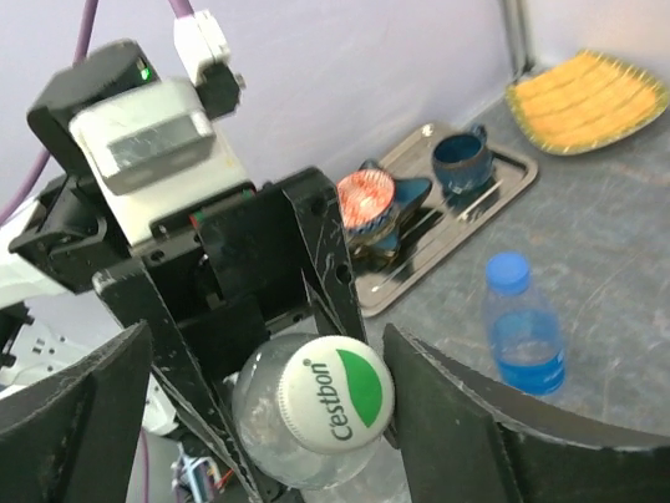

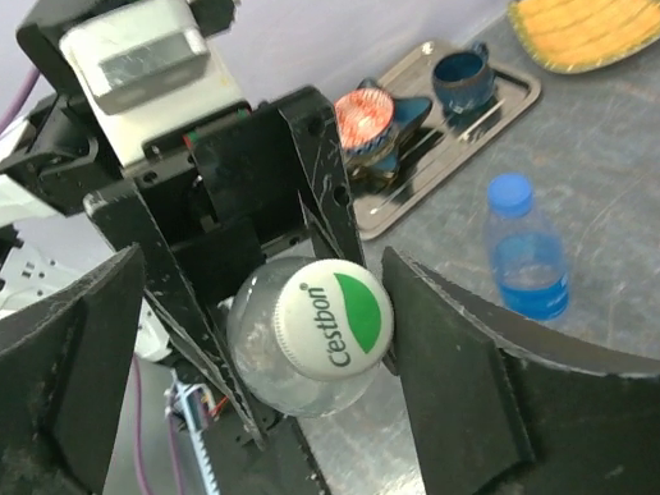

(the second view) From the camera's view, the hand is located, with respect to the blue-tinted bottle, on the left.
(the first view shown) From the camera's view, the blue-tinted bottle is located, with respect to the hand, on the right.
